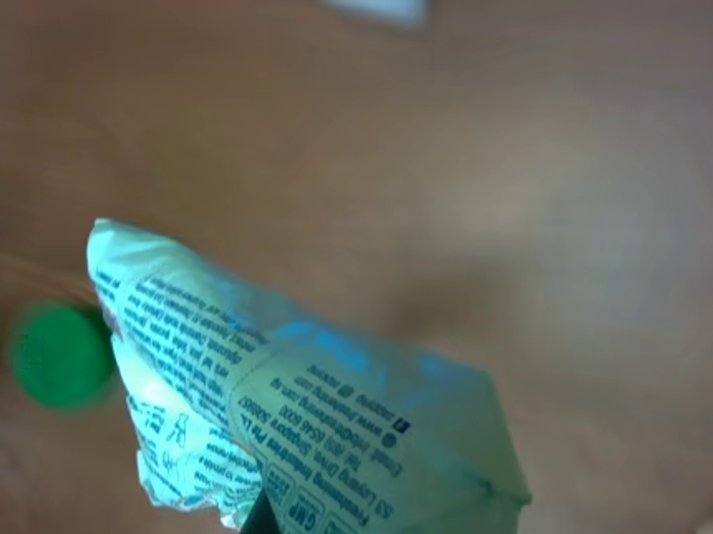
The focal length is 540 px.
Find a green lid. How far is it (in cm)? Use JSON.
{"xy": [60, 342], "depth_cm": 32.9}
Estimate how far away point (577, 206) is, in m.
0.33
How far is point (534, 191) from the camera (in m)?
0.34
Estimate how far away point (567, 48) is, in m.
0.34
